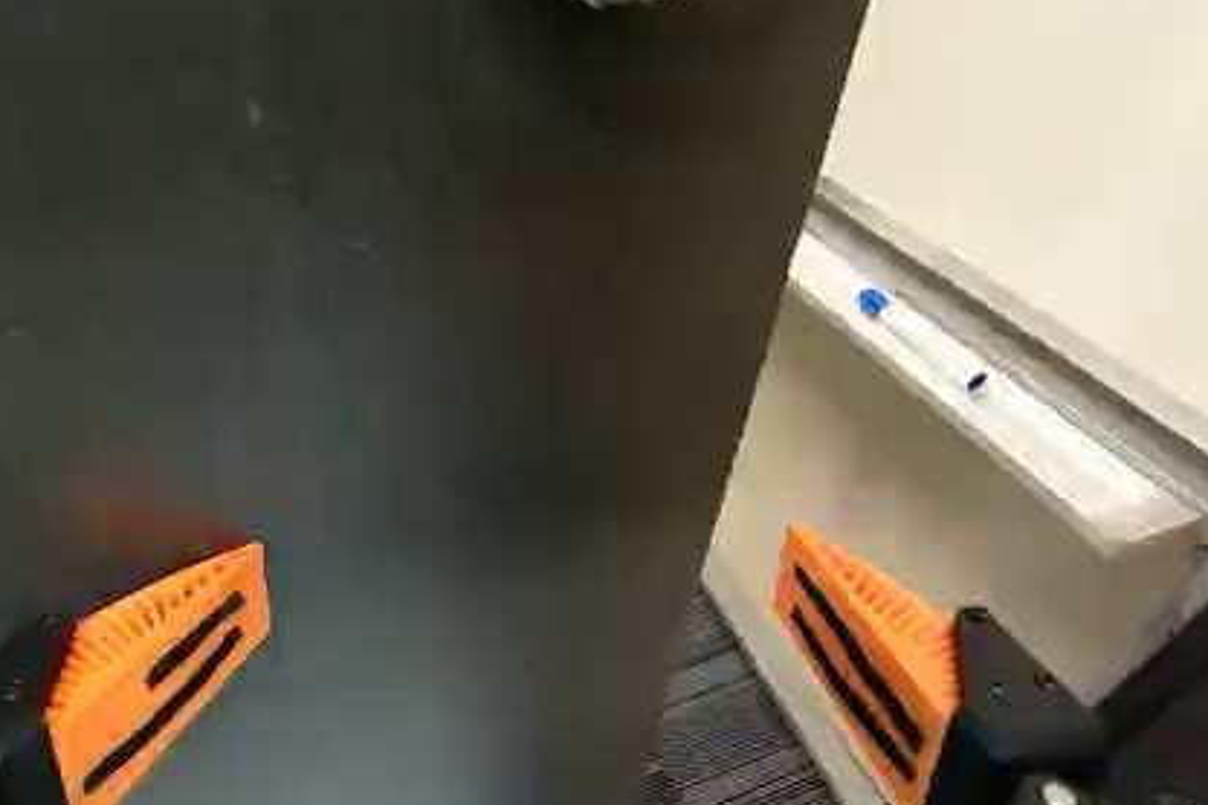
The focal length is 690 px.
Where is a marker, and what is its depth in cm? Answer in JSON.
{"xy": [925, 337], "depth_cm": 52.9}
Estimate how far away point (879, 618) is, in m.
0.138
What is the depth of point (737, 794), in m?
0.897
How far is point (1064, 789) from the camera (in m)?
0.105
